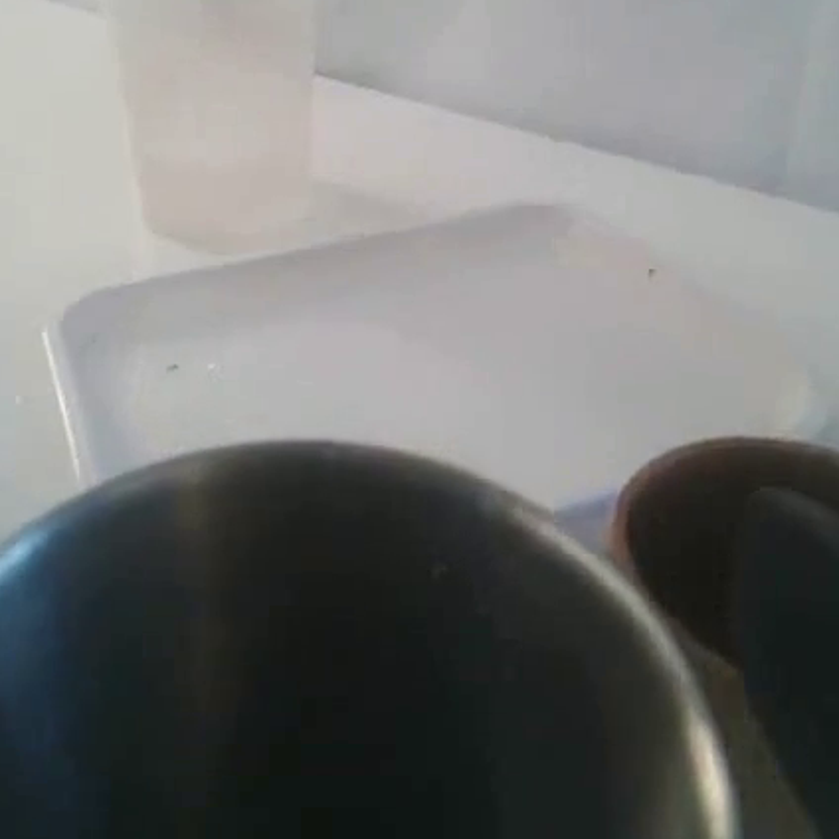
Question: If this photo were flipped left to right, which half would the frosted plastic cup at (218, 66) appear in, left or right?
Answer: Right.

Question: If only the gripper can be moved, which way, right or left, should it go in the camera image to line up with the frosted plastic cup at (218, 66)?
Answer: Left.

